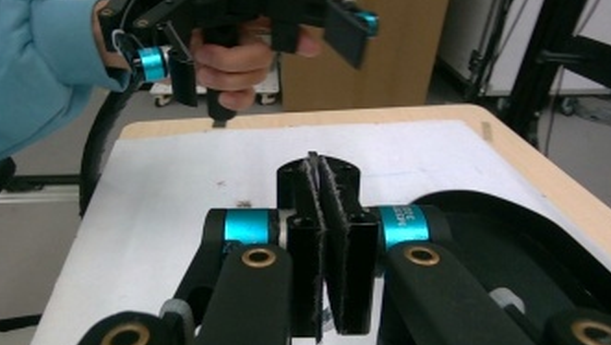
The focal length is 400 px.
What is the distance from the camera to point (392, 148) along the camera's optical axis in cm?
55.1

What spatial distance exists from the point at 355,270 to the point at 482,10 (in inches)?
91.03

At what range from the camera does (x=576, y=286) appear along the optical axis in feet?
1.163

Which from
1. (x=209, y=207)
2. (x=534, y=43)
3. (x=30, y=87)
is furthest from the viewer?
(x=534, y=43)

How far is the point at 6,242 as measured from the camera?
124.0 cm

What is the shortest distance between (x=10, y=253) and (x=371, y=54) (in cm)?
172.4

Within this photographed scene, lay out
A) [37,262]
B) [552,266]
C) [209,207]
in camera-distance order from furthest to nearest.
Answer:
[37,262] → [209,207] → [552,266]

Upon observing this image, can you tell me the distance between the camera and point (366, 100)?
2.138 metres

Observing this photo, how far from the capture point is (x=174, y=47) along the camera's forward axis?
0.587 feet

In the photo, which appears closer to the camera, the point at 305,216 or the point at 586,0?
the point at 305,216

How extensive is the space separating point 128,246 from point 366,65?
1.833 meters

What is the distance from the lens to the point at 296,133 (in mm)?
575

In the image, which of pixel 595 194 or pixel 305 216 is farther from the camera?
pixel 595 194

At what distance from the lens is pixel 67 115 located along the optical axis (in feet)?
1.077

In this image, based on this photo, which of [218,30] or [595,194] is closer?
[218,30]

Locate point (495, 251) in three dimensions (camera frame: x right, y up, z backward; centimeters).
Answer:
(17.8, -7.5, -39.2)

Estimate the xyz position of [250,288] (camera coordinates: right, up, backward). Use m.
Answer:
(-0.009, -0.018, -0.061)

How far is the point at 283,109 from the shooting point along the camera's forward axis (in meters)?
2.068

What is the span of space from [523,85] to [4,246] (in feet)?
5.811

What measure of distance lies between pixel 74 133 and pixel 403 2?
168.2 centimetres

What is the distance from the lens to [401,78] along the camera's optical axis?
2104 mm

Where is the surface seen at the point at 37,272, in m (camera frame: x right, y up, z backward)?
(-0.812, -0.303, -1.145)

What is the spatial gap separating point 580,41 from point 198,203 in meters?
0.364
